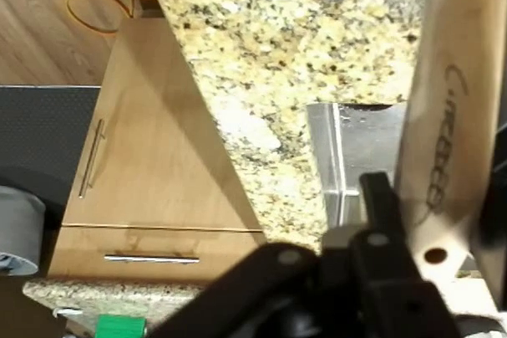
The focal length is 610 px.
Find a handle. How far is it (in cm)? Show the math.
Location: (452, 107)
Edges: (418, 59), (502, 71)
Apparent span = √((502 - 418)² + (71 - 59)²) = 85 px
Real span ≈ 2.1 cm
Distance = focal length × real span / apparent span = 610 × 2.1 / 85 = 15.1 cm
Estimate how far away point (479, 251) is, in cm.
15.7
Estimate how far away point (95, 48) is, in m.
1.986
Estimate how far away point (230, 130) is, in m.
0.616
